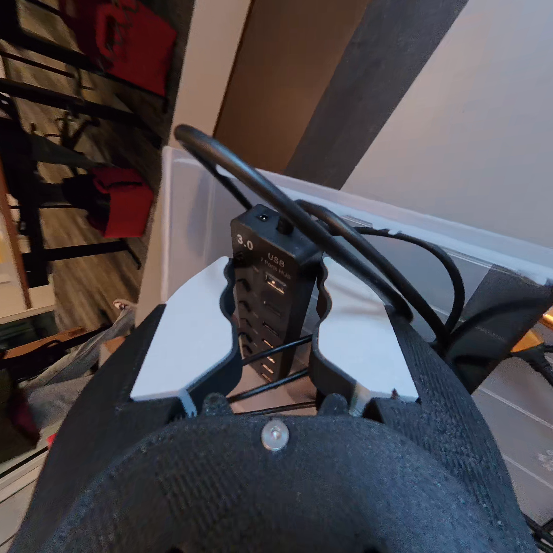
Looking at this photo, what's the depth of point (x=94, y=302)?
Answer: 301.1 cm, roughly.
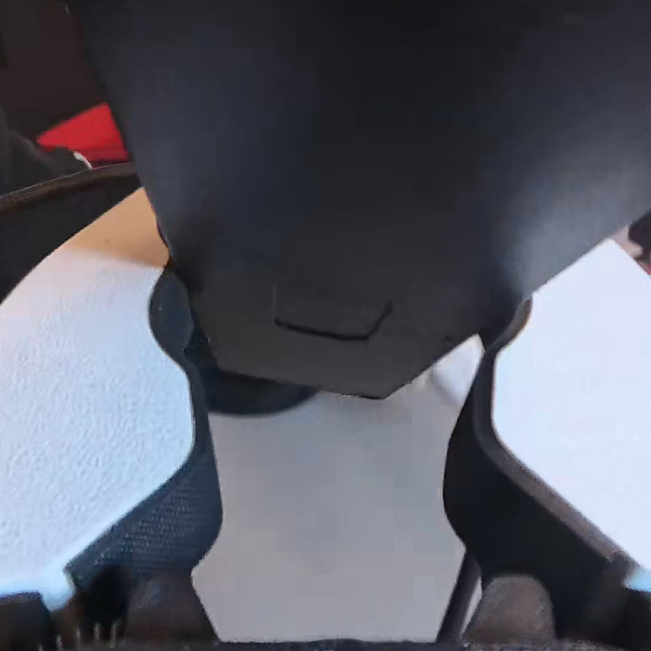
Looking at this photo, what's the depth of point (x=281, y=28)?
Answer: 4.8 cm, roughly.
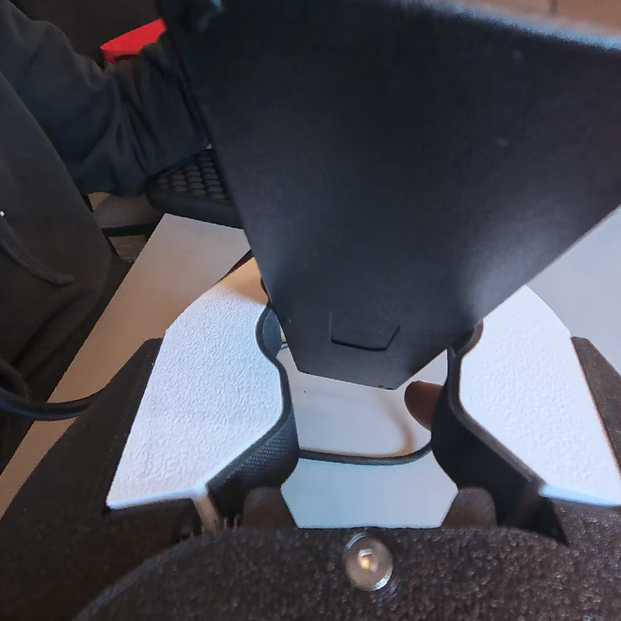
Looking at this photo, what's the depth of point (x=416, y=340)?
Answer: 10.0 cm, roughly.
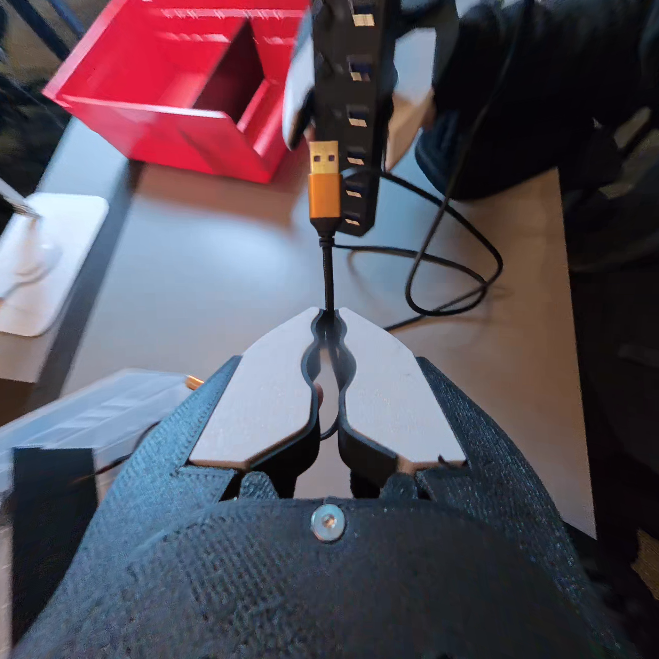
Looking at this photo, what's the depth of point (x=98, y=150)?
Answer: 47.2 cm, roughly.
